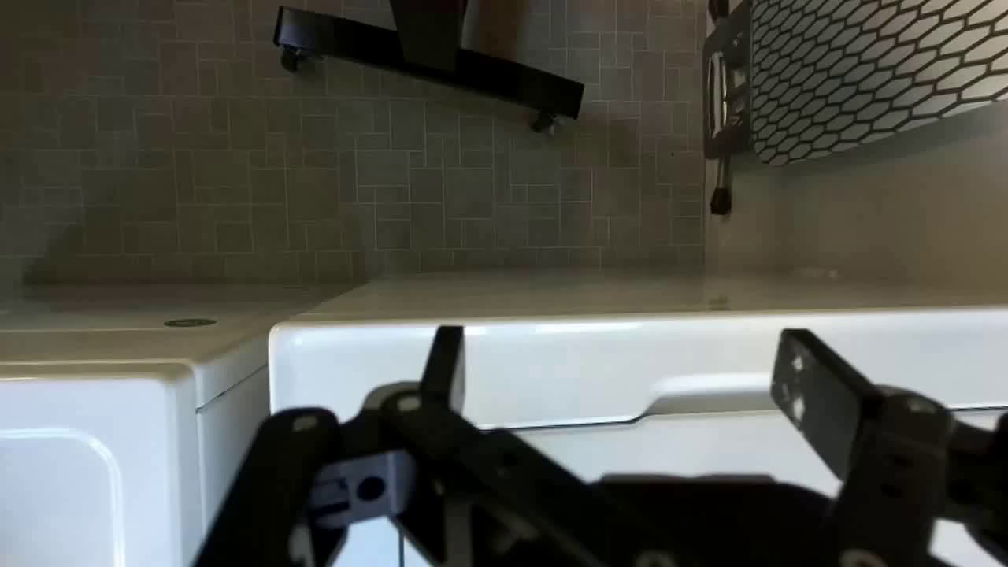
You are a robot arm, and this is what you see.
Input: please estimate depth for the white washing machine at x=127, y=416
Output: Close to 383 mm.
